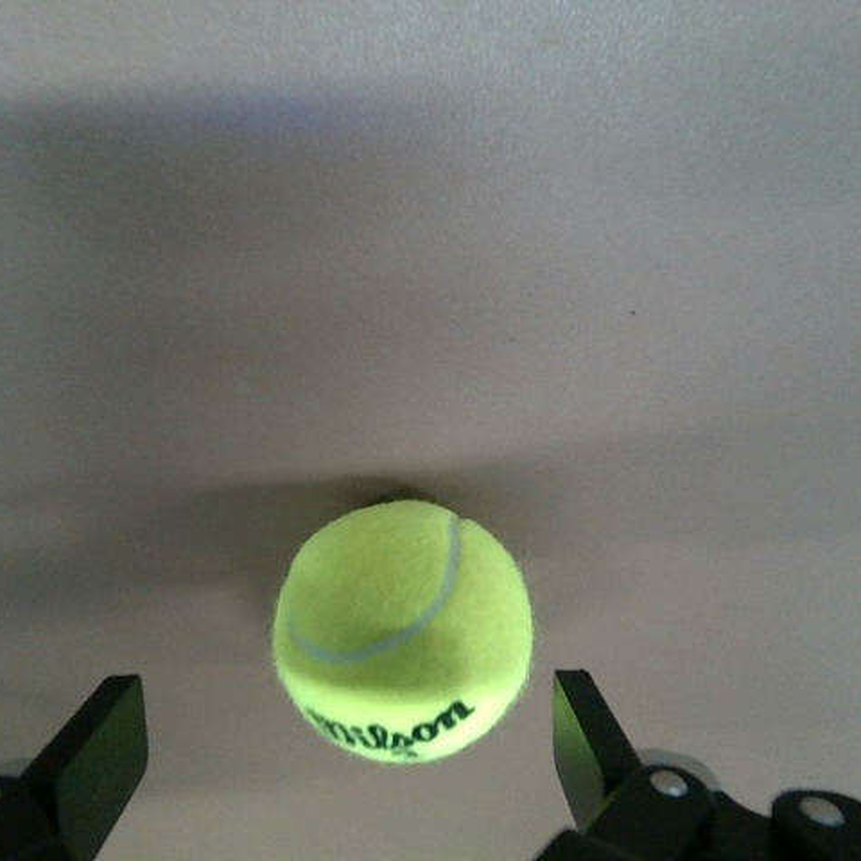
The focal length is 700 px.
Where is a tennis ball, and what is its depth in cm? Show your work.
Location: (404, 626)
Edge pixels: (402, 501), (402, 761)
Apparent size = 761 - 501 = 260 px
Real size: about 6.6 cm
Distance = focal length * real size / apparent size = 700 * 6.6 / 260 = 17.8 cm
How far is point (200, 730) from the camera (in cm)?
24.6
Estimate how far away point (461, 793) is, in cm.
27.1
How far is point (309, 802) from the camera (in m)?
0.268
